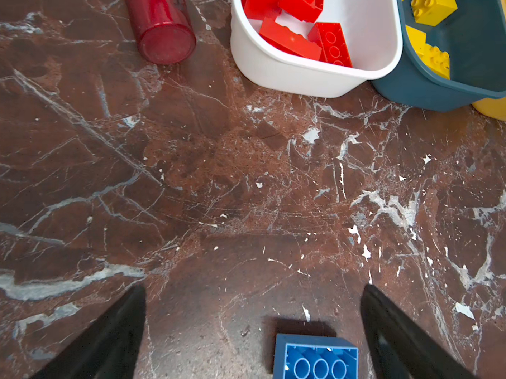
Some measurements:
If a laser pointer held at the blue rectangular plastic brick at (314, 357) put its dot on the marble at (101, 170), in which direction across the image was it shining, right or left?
left
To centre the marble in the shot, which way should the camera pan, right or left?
left
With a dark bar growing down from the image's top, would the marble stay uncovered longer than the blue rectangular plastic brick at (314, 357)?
no
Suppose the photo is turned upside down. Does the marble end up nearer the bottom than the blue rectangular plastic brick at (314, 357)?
yes
